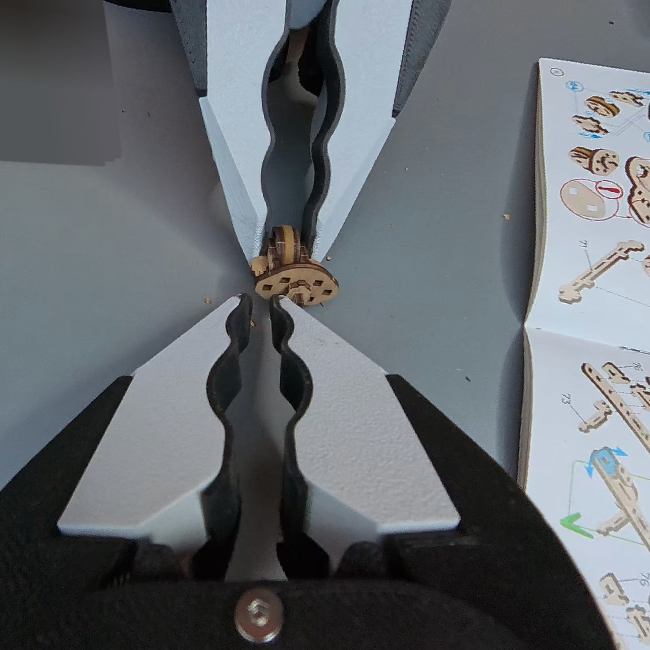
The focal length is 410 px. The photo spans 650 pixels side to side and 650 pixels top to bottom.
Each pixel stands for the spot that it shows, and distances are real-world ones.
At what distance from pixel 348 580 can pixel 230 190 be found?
0.422ft

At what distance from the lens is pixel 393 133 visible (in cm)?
20.5

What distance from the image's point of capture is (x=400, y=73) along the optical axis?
14.4cm

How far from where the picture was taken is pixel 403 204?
0.626 feet

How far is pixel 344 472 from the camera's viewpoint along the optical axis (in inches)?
2.88

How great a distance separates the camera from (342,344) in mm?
108

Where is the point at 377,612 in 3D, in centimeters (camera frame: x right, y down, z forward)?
(0.6, 3.6, 5.1)

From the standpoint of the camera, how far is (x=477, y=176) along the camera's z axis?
0.20m

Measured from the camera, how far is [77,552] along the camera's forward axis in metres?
0.06

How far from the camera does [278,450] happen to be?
0.480 feet

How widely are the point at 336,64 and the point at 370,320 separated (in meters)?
0.09

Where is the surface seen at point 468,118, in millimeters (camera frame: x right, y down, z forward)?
(67, -100, 212)

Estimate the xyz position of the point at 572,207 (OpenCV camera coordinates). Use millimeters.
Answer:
(98, -47, 183)

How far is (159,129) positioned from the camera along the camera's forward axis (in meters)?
0.19
